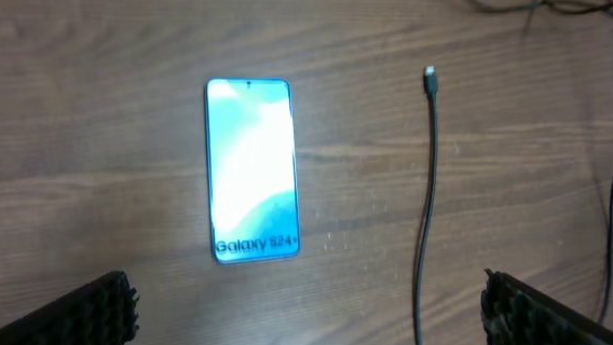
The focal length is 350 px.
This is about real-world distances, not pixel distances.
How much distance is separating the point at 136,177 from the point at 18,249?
0.318 feet

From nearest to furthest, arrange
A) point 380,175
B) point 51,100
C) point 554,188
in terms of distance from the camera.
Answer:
point 51,100 → point 380,175 → point 554,188

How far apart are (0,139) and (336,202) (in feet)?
0.902

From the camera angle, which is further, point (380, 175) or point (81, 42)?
point (380, 175)

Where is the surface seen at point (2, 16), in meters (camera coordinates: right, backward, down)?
(-0.236, -0.263, -0.121)

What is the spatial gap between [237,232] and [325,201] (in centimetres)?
8.6

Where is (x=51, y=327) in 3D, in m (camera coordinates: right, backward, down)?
(-0.050, -0.067, 0.030)

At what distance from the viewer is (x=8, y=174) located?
0.842 ft

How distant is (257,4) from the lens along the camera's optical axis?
1.066 feet

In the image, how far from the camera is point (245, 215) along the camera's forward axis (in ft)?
0.980

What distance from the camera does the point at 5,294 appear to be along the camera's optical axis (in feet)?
0.824

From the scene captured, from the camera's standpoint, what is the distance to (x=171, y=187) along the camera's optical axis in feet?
0.953

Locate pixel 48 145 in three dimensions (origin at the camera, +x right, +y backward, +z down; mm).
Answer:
(-201, -266, -21)

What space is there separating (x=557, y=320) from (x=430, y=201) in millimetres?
300

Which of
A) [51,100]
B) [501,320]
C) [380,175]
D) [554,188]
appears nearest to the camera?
[501,320]

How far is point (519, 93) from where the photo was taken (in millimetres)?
412

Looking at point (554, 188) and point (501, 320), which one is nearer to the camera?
point (501, 320)

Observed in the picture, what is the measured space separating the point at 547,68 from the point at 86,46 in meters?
0.496

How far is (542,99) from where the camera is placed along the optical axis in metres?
0.422

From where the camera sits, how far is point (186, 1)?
0.306 meters

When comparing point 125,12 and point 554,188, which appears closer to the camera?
point 125,12

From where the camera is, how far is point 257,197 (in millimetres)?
303

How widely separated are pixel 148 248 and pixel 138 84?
136 millimetres
